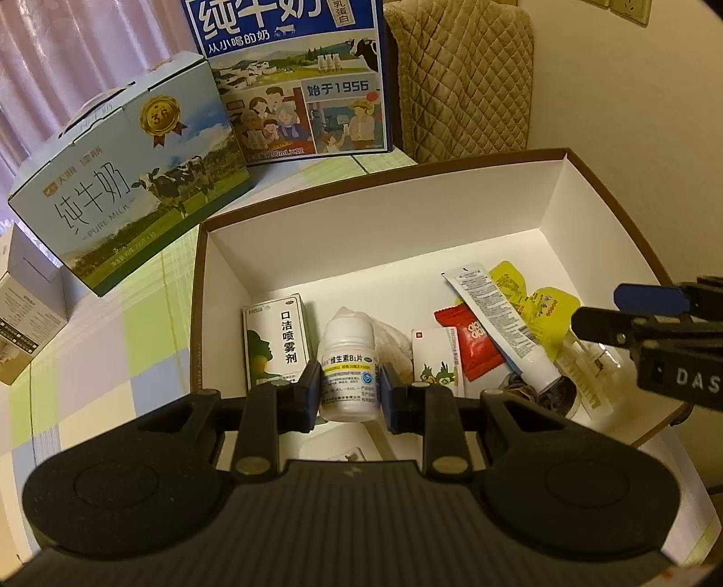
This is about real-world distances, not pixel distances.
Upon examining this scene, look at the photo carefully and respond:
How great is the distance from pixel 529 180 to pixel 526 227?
7.5 cm

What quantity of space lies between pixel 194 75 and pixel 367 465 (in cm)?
38.2

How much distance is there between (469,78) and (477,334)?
522mm

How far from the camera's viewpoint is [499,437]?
72 mm

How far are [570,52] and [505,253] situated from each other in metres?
0.568

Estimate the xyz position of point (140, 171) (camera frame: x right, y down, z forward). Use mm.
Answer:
(-241, -133, 312)

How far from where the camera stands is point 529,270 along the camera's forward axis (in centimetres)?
32.3

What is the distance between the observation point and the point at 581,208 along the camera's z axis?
0.263m

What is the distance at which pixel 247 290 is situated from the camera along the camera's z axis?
0.331 metres

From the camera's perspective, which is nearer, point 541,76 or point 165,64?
point 165,64

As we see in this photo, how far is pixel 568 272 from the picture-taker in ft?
1.023

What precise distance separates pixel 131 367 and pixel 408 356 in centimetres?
29.9

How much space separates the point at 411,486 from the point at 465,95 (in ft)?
2.214

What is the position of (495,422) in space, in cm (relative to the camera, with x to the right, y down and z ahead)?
(3.7, 3.5, 7.8)

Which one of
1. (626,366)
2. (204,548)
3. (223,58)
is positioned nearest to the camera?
(204,548)

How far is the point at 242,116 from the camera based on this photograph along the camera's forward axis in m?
0.394

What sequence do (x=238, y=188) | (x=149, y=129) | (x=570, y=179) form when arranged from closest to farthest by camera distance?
1. (x=570, y=179)
2. (x=149, y=129)
3. (x=238, y=188)

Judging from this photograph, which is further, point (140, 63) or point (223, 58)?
point (140, 63)

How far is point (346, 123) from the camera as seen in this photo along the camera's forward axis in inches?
16.17

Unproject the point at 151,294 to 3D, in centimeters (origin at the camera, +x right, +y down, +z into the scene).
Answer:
(-24.8, 0.7, 36.4)

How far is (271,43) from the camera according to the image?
30.9 centimetres

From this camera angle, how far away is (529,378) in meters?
0.229

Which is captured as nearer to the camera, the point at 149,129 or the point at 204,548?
the point at 204,548
